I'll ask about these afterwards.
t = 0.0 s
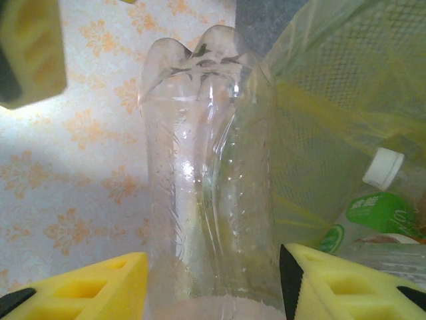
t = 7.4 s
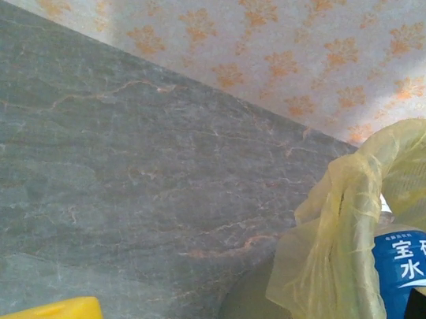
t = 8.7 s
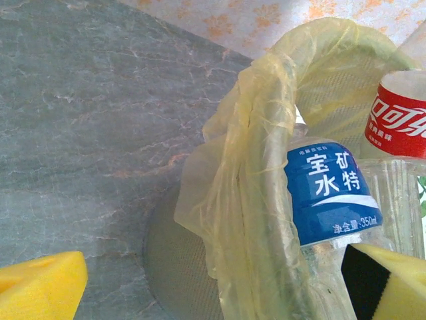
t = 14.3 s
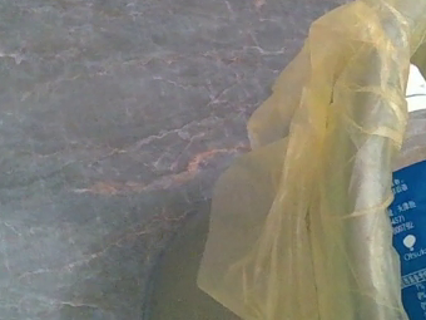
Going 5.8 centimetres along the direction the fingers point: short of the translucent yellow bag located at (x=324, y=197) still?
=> No
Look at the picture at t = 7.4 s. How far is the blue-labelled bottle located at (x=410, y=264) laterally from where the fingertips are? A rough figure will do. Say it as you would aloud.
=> Eight centimetres to the right
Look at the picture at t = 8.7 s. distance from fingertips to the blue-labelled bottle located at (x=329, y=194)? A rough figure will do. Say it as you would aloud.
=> Seven centimetres
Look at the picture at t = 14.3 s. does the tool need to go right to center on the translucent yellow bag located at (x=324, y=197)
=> Yes
